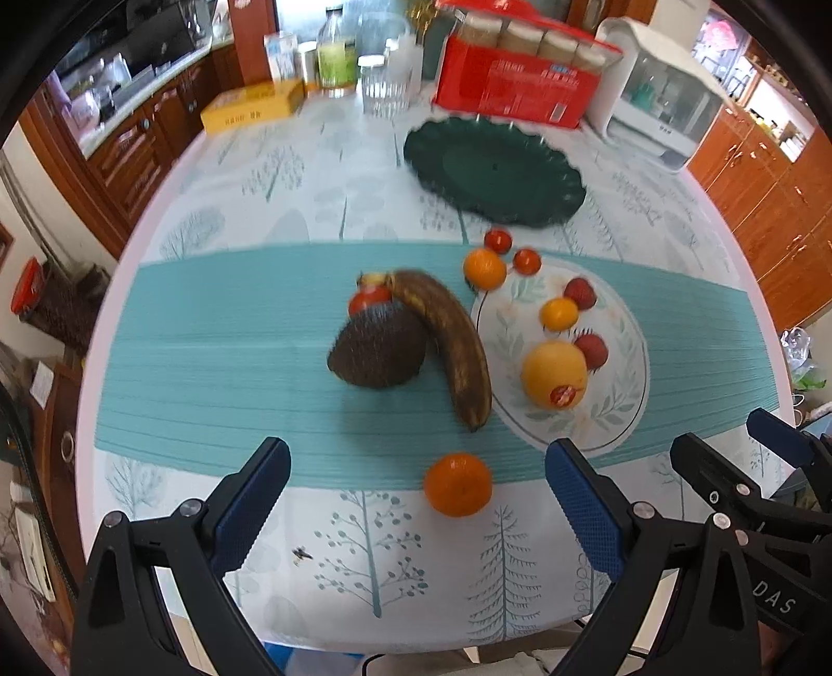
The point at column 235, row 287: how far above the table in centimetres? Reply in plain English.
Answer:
Its height is 0.0 centimeters.
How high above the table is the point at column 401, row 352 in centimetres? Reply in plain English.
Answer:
It's 5.0 centimeters up.
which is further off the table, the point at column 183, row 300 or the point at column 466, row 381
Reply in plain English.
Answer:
The point at column 466, row 381 is higher.
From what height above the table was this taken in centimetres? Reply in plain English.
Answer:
It's 24.7 centimeters up.
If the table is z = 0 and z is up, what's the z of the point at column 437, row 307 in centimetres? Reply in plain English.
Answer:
Its height is 3.2 centimeters.
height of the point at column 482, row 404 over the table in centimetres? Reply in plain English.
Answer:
It's 2.6 centimeters up.
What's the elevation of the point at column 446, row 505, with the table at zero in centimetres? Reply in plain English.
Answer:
Its height is 2.9 centimeters.
